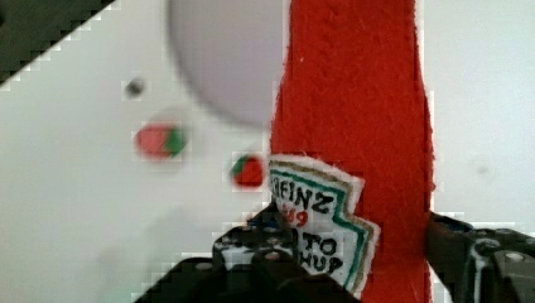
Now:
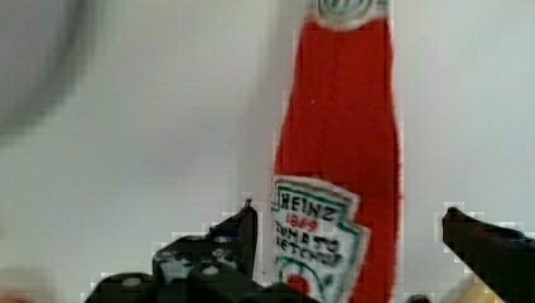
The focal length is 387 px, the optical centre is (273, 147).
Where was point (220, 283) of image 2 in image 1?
on the gripper
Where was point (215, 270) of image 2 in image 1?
on the gripper
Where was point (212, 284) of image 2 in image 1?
on the gripper
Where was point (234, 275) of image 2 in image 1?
on the gripper
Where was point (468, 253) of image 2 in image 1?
on the gripper
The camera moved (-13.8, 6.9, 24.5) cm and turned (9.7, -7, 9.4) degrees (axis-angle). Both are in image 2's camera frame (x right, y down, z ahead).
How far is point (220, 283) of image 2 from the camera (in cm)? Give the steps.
Same point in image 1: it moves with the camera, so can't triangulate
Depth ≈ 9.6 cm
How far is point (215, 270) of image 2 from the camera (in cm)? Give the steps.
Same point in image 1: it moves with the camera, so can't triangulate
Depth ≈ 10.0 cm
